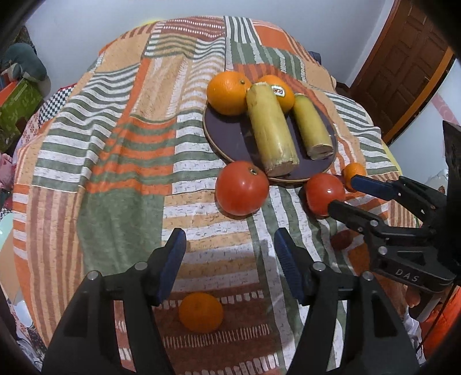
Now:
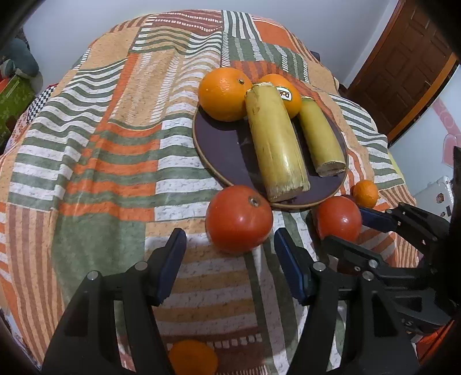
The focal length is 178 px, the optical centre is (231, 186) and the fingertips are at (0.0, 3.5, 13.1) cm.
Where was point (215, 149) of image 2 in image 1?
[222, 136]
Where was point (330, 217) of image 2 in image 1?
[318, 188]
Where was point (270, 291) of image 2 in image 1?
[270, 250]
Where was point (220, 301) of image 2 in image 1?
[226, 257]
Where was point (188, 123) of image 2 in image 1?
[199, 117]
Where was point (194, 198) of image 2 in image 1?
[205, 175]
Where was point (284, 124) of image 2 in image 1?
[276, 114]
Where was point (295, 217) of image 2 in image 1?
[290, 192]
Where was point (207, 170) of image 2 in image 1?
[216, 153]
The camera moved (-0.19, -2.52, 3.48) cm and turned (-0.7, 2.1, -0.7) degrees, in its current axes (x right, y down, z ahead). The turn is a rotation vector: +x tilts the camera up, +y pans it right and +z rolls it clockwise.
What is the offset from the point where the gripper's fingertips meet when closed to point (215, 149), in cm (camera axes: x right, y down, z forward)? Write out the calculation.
Same point in image 1: (222, 136)
Lens distortion: small
With the camera's turn undone = (222, 136) rotated by (0.7, -2.1, 0.7) degrees = (216, 133)
Shift in y = 133 − 149 = -16 px
Pixels from centre = 133 − 186 = -53 px
Depth = (focal length × move down − pixels from centre × move ahead) / shift = (178 × (-2.52) − (-53) × 3.48) / (-16) = (-448.56 − (-184.44)) / (-16) = -264.12 / (-16) = 16.5 cm
Right of the camera = (x − centre x) × depth / focal length = (215 − 231) × 16.5 / 178 = -1.5 cm
Down from the camera = (y − centre y) × depth / focal length = (149 − 186) × 16.5 / 178 = -3.4 cm
Offset = (right, down, depth) − fingertips = (-1.5, -3.4, 16.5) − (0.0, 3.5, 13.1) = (-1.5, -6.9, 3.4) cm
Would closing now pinch that exact spot? no
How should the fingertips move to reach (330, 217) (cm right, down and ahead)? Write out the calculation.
Same point in image 1: (318, 188)
Lens distortion: too large to triangulate
Estimated depth ≈ 12.8 cm
Right of the camera ≈ 8.2 cm
Down from the camera ≈ 2.6 cm
Offset = (right, down, depth) − fingertips = (8.2, 2.6, 12.8) − (0.0, 3.5, 13.1) = (8.2, -0.9, -0.3) cm
Would closing now pinch that exact spot? no
